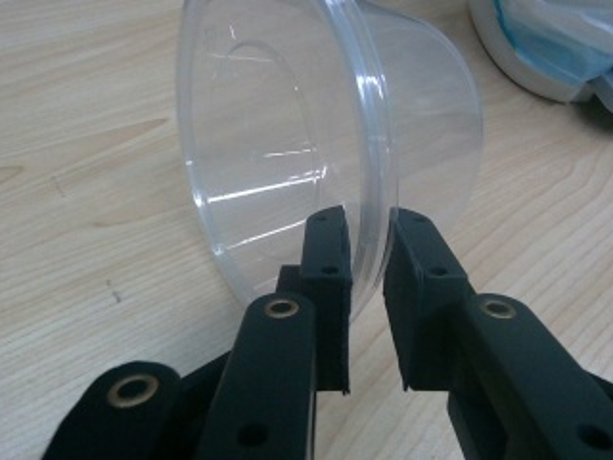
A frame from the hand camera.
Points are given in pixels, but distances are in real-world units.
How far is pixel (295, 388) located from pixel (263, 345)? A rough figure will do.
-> 1 cm
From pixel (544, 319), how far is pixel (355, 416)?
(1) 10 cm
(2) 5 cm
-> (1)
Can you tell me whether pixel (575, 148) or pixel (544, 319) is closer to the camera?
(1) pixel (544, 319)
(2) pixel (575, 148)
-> (1)
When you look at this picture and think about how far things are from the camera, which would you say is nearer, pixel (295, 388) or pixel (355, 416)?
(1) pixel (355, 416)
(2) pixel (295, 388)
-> (2)
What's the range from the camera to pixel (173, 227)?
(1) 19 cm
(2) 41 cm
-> (1)
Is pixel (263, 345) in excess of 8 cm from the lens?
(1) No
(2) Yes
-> (1)
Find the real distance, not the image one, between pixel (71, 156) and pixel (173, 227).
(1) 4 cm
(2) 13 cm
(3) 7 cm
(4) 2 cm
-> (3)
